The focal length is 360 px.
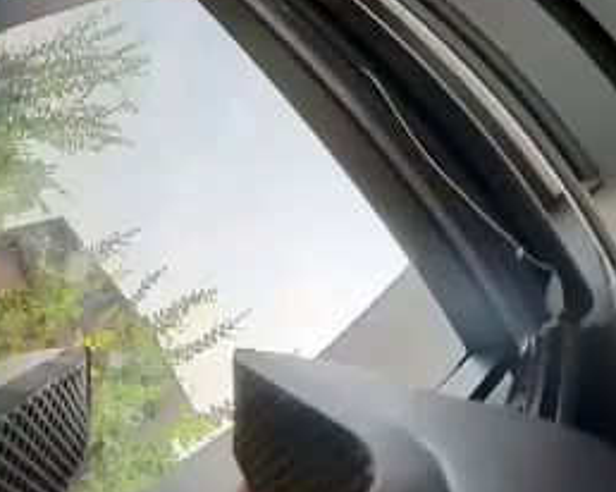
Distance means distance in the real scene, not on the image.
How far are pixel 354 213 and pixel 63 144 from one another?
329 millimetres

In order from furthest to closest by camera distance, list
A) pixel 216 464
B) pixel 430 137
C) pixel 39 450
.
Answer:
pixel 430 137 > pixel 216 464 > pixel 39 450

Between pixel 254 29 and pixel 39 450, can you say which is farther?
pixel 254 29

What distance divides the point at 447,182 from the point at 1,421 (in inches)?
15.47

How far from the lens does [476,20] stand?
0.886 metres

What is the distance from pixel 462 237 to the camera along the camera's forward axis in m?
0.388

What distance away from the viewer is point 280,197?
1.282 feet

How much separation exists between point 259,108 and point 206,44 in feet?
0.405

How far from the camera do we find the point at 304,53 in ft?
1.319

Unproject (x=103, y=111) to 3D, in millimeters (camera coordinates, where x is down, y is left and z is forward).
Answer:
(-149, 220, 340)

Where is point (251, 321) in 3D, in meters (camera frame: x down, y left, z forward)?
(0.070, 0.049, 0.340)

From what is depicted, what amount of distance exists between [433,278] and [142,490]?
1.125 ft

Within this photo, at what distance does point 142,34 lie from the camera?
38.8 centimetres

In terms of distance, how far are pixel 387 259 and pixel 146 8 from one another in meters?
0.455

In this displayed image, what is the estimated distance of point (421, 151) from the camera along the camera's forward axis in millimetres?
381

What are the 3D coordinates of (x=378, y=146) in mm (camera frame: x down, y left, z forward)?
(-103, -78, 399)

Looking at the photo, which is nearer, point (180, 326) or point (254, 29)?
point (180, 326)

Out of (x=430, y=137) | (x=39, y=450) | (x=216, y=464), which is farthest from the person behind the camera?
(x=430, y=137)

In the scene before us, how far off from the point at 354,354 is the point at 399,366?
0.053 meters

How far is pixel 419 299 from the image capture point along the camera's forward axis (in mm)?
415

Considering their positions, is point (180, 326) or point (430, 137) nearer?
point (180, 326)

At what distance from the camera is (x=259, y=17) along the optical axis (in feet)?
1.354

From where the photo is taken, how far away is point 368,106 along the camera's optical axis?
0.390 m
